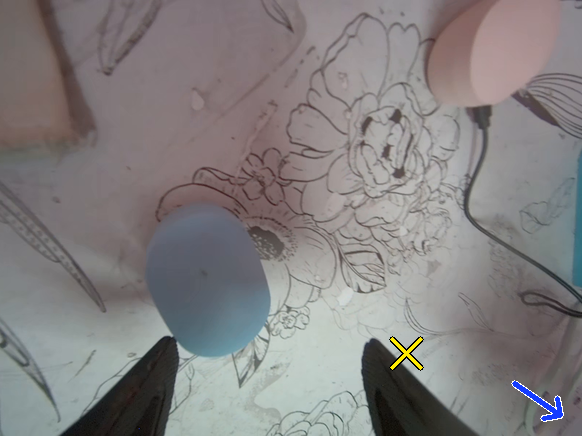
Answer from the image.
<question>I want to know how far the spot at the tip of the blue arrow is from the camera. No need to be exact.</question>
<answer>40 centimetres</answer>
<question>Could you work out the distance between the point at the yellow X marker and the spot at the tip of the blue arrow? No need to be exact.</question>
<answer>41 centimetres</answer>
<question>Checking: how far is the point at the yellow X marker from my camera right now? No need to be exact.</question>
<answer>20 centimetres</answer>
